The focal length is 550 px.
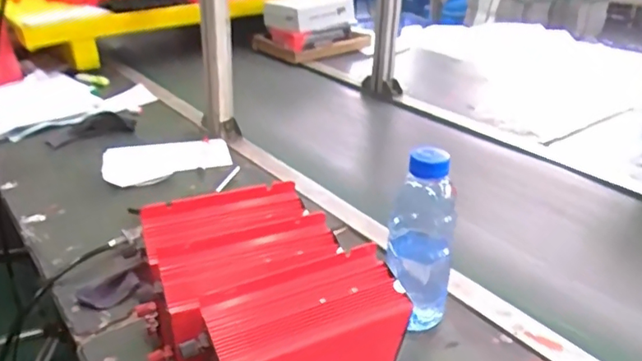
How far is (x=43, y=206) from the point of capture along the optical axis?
80.4 centimetres

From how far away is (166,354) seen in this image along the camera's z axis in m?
0.550

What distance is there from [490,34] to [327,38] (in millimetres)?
743

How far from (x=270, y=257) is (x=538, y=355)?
316 millimetres

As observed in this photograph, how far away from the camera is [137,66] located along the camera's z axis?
1349mm

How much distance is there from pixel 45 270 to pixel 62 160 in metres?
0.289

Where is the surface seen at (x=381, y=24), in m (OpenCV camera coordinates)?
(0.128, -0.334, 1.191)

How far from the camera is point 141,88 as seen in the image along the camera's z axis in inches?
46.10

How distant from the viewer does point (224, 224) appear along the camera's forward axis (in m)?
0.564

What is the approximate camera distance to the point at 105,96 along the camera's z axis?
45.10 inches

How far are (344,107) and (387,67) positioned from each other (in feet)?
0.434

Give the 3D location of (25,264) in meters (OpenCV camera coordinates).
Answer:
(-0.619, 0.176, 1.144)

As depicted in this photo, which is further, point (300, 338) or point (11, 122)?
point (11, 122)

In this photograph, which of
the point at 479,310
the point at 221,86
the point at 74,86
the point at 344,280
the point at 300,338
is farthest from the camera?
the point at 74,86

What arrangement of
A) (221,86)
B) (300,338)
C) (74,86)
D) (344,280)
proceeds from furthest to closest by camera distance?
1. (74,86)
2. (221,86)
3. (344,280)
4. (300,338)

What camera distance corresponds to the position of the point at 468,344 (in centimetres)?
61.4

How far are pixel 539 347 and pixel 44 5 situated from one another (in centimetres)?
121.7

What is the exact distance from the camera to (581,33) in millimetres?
2366

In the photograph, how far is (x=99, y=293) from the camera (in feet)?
2.156

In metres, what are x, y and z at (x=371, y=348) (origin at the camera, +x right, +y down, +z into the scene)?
(0.043, 0.146, 0.479)

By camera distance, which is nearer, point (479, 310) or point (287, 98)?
point (479, 310)

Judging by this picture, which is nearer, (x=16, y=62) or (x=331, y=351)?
(x=331, y=351)

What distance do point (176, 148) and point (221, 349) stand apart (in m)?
0.616
